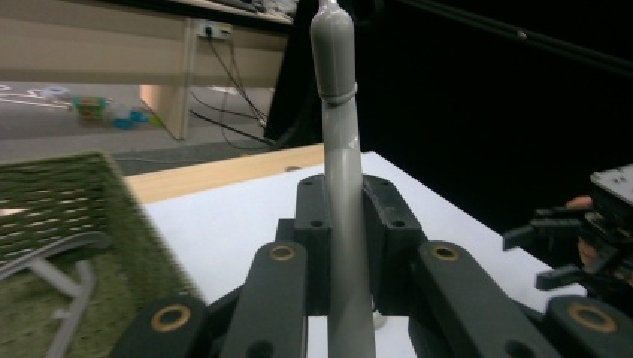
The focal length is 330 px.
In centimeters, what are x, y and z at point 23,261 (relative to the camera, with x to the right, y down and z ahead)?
(-25.3, 7.2, 27.8)

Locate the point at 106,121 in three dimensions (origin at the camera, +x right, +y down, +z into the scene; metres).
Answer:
(-1.101, -0.301, 1.689)

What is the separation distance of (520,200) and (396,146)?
480 millimetres

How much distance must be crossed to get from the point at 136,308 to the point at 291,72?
4.441ft

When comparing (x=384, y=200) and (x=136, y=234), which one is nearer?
(x=384, y=200)

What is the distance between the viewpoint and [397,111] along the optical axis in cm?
129.4

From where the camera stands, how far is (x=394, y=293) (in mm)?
80

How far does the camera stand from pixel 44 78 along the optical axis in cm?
127.1

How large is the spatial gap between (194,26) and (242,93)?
0.380 meters

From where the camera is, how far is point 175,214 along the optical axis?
1.454 ft

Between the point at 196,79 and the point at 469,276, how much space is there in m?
1.773

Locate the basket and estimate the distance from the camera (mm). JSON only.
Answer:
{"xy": [67, 258], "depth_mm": 329}

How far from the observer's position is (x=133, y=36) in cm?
136.4

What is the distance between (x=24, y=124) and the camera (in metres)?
1.477

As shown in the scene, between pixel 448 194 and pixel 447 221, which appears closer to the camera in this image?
pixel 447 221

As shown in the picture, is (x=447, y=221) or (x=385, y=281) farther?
(x=447, y=221)

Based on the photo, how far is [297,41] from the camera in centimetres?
142.5

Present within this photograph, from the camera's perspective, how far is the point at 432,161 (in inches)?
48.51
